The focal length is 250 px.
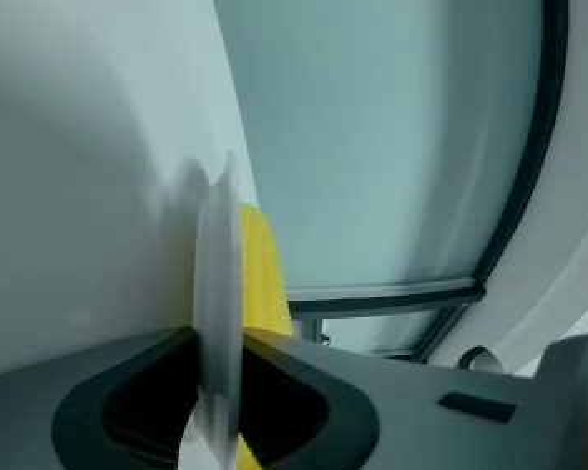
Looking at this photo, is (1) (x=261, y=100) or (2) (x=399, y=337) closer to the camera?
(1) (x=261, y=100)

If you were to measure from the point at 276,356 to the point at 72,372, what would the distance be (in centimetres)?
6.5

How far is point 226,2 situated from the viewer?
45.2cm

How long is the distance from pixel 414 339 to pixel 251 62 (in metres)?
1.76

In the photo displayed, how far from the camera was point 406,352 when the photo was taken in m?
1.74

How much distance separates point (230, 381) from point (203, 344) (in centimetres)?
2.0

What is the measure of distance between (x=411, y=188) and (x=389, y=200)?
8.1cm

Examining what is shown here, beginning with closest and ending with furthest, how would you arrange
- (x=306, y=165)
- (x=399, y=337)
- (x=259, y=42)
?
(x=259, y=42) → (x=306, y=165) → (x=399, y=337)

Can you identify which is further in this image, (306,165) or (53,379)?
(306,165)

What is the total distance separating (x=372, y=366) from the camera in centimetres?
7.8

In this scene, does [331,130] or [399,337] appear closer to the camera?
[331,130]

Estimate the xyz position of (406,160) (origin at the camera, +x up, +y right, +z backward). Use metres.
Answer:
(0.222, 0.356, -0.781)

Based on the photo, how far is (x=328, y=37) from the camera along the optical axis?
53.8 centimetres

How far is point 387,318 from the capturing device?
4.526 feet

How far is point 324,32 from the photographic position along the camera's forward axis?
1.736ft

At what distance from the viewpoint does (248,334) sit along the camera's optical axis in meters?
0.10

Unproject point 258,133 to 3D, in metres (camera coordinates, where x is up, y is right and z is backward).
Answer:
(0.295, -0.093, -0.695)

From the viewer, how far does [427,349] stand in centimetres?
163.3

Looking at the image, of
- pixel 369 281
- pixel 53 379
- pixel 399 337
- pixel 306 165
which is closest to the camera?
pixel 53 379

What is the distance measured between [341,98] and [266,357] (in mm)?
710

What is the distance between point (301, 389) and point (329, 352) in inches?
0.80

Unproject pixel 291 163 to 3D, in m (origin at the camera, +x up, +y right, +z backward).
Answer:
(0.219, -0.002, -0.767)

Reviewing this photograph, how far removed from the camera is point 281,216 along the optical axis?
2.955 ft
